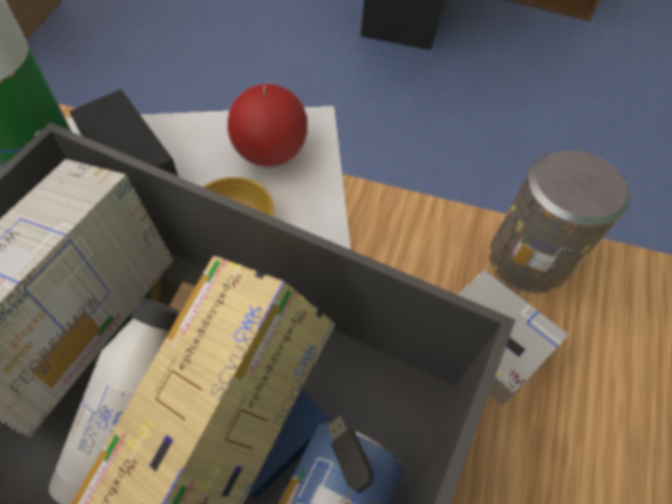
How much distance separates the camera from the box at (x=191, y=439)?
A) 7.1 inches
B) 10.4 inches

B

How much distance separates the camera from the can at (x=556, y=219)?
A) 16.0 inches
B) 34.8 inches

A

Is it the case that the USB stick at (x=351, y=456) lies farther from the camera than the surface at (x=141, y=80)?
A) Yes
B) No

B

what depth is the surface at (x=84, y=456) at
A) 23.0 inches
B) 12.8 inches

B

